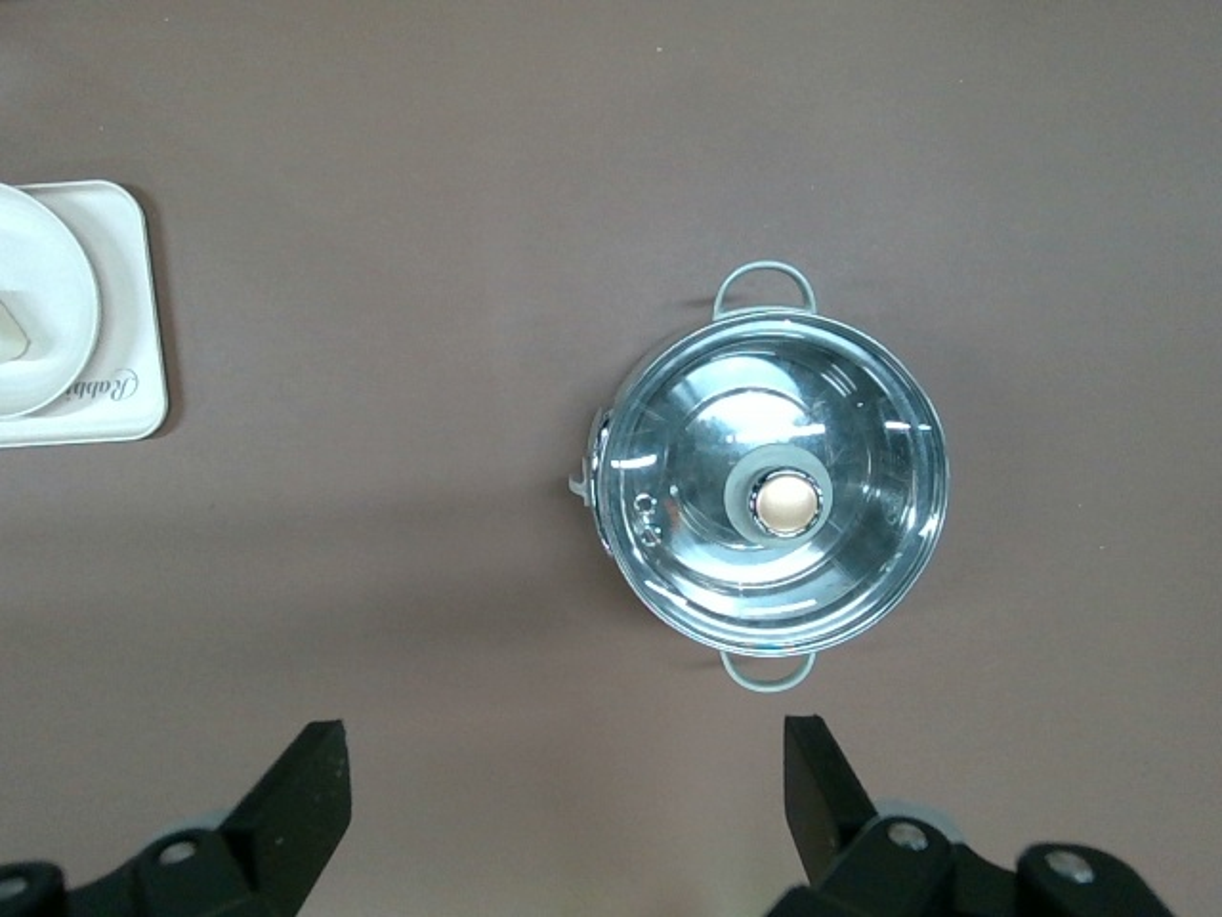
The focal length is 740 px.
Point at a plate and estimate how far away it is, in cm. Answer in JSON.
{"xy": [48, 285], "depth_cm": 63.0}
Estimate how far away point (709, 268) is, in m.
0.620
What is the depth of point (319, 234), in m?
0.625
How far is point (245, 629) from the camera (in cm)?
66.8
